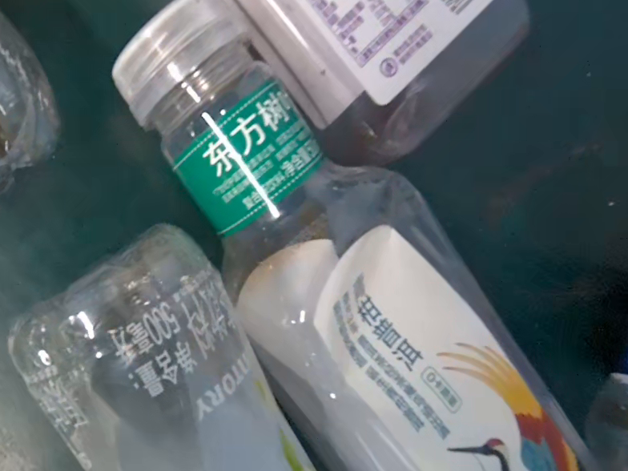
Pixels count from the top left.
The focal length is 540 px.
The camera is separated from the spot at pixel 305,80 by 17.7 cm.
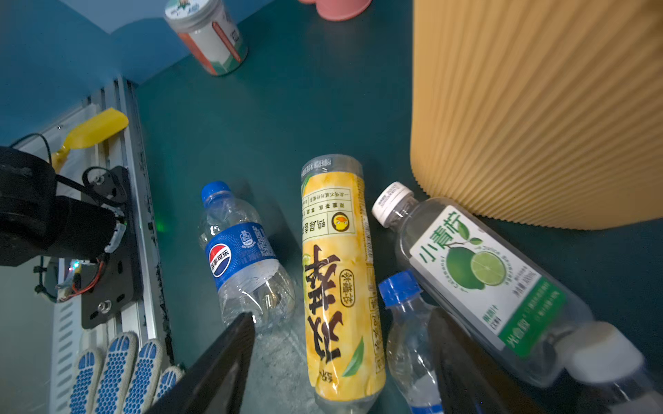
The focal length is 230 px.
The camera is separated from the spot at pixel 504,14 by 8.2 cm.
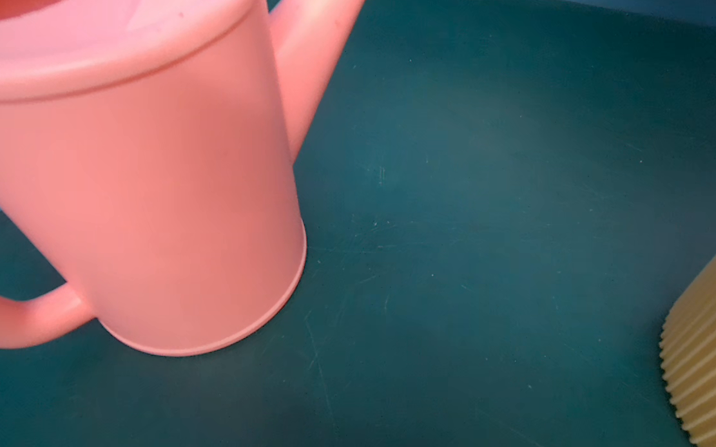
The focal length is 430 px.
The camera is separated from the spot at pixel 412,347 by 17.4 cm.
